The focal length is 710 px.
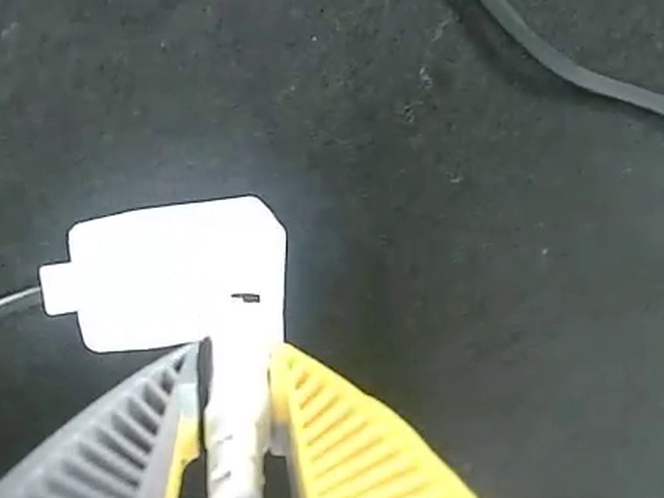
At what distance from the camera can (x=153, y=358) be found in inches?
7.87

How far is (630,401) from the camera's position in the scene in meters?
0.323

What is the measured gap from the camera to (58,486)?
89mm

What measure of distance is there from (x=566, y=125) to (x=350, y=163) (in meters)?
0.077

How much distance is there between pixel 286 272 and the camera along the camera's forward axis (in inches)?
8.22

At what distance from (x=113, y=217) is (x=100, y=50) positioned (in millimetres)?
42

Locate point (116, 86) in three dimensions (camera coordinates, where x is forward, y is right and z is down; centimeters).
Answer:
(16.4, -5.1, -3.8)

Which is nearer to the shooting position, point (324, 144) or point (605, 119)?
point (324, 144)

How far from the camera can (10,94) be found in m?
0.153

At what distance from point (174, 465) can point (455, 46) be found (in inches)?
5.77

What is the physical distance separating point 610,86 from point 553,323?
0.088m

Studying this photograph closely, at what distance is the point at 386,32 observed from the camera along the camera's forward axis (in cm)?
19.2

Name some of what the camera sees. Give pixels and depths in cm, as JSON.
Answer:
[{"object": "two-prong plug", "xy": [235, 437], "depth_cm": 11.7}]

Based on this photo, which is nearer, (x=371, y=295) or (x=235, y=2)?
(x=235, y=2)

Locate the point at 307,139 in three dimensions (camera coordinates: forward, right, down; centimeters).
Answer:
(19.4, -0.7, -3.0)

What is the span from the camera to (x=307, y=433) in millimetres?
107

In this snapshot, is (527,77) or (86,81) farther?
(527,77)

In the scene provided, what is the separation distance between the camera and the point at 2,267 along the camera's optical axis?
6.62 inches
